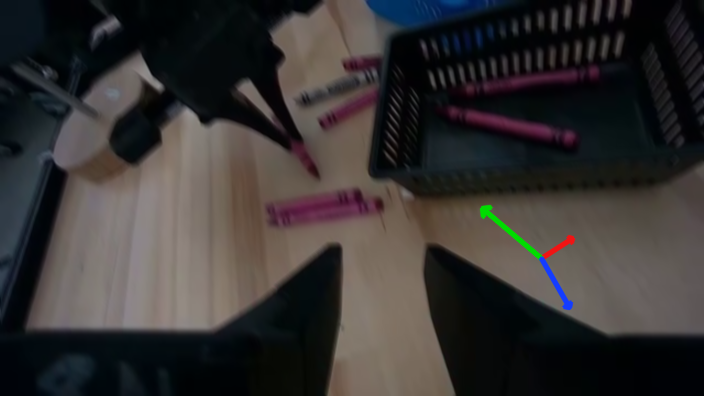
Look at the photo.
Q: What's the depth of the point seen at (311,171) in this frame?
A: 27.4cm
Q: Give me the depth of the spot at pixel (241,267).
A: 26.7cm
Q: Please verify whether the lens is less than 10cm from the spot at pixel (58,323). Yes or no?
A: No
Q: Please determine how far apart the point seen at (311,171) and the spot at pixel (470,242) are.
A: 12.9cm
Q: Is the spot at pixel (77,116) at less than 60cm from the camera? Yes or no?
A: Yes
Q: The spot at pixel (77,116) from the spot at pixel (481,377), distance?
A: 53.7cm
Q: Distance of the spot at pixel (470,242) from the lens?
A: 20.7cm
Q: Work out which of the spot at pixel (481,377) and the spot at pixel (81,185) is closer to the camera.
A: The spot at pixel (481,377)
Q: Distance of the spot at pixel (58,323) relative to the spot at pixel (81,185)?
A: 17.4cm
